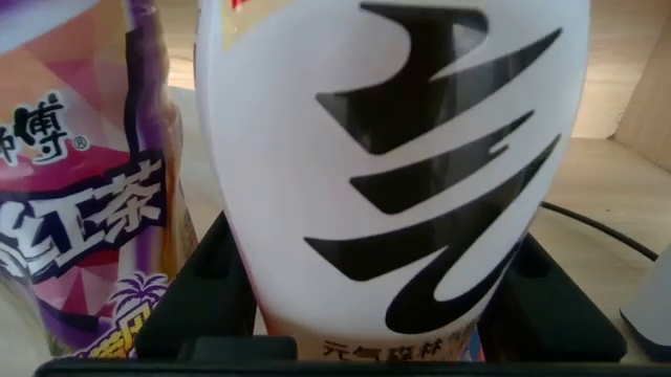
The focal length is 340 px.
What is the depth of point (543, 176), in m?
0.061
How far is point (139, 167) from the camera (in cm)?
8.3
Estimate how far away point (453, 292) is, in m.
0.068
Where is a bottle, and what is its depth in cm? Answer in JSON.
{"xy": [388, 105], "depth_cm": 4.9}
